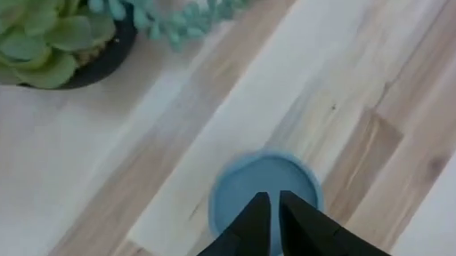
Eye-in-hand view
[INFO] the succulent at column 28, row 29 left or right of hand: Left.
